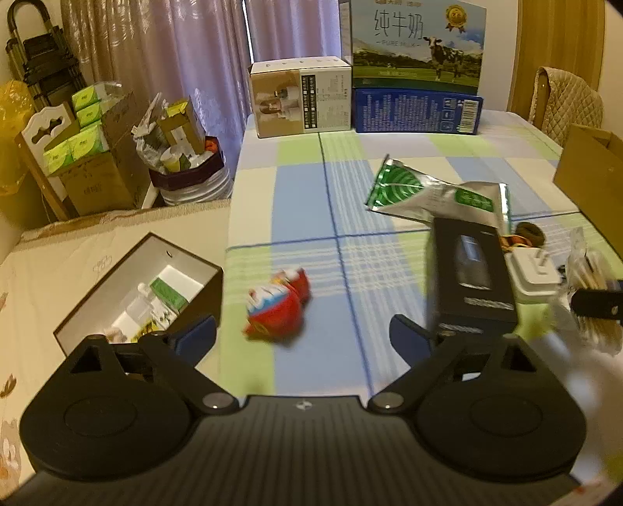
<question>What is the depth value of the point at (344, 270), in centimetres? Just the number.</question>
<answer>29.2</answer>
<question>Looking at this photo, what's the depth of the point at (406, 171), in centimetres? Just the number.</question>
<answer>34.0</answer>
<question>At what distance from the camera does the point at (545, 265) appear, in centimetres? Just the number.</question>
<answer>23.3</answer>
<question>How far apart, point to point, are the point at (340, 199) and the point at (545, 265), in centimetres? Just the number.</question>
<answer>27.0</answer>
<question>How far apart are the point at (375, 102) and the point at (406, 171) in real space, point to point, in centimetres? Just the number.</question>
<answer>21.8</answer>
<question>Find the distance between the point at (509, 284) and the camera. Use centimetres. Just the number.</question>
<answer>20.7</answer>
<question>Please compare the point at (340, 199) and the point at (375, 102) and say which is nearer to the camera.</question>
<answer>point at (340, 199)</answer>
